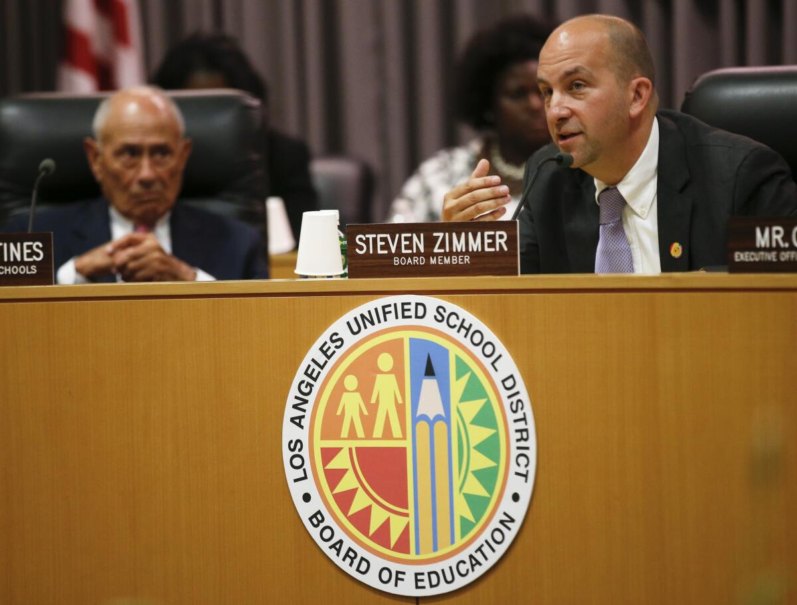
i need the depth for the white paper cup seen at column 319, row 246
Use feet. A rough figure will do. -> around 7 ft
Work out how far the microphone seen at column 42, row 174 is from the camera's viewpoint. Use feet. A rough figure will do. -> around 8 ft
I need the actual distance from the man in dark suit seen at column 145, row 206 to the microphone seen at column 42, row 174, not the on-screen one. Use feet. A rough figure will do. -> around 2 ft
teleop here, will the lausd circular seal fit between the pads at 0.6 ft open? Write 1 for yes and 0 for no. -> 0
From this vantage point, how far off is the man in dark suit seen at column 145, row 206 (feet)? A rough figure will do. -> around 10 ft
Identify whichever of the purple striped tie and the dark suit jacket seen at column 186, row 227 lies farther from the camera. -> the dark suit jacket
